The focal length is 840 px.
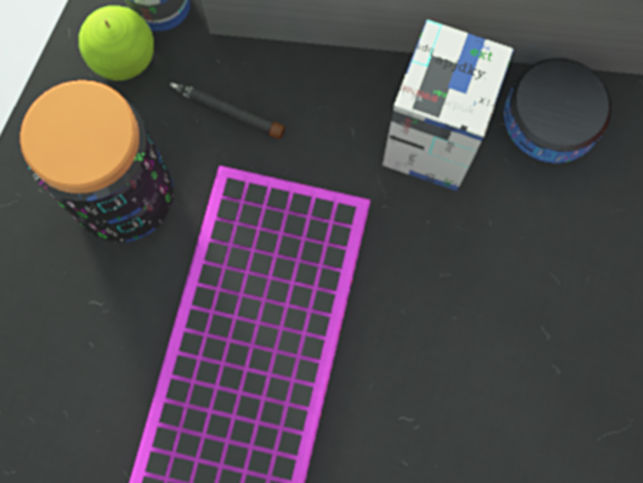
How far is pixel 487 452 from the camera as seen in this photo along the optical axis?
2.162ft

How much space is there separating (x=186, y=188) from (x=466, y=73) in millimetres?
257

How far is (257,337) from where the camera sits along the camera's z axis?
66.6cm

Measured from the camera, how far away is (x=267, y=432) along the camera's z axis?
25.47 inches

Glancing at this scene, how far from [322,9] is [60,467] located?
0.423 meters

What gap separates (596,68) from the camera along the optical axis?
740 millimetres

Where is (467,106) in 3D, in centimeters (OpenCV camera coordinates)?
(10.5, -9.7, 60.0)

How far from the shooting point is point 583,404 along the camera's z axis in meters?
0.668

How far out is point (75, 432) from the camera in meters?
0.664

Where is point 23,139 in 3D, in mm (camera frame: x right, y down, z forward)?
(-204, -70, 578)

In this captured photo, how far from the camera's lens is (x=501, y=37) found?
70.7 centimetres

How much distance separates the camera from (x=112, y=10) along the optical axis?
70.0 centimetres
